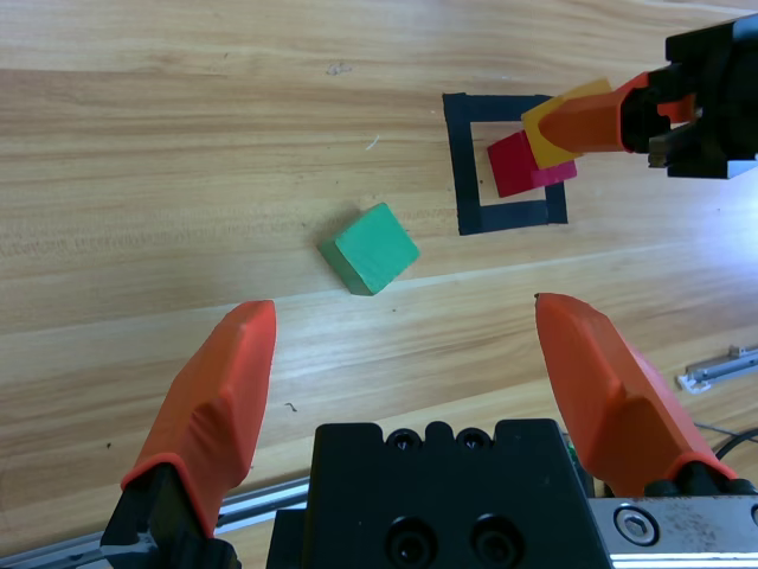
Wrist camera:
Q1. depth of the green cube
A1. By my estimate, the green cube is 10.7 inches from the camera.

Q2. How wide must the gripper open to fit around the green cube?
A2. The estimated width of the green cube is 2.1 inches.

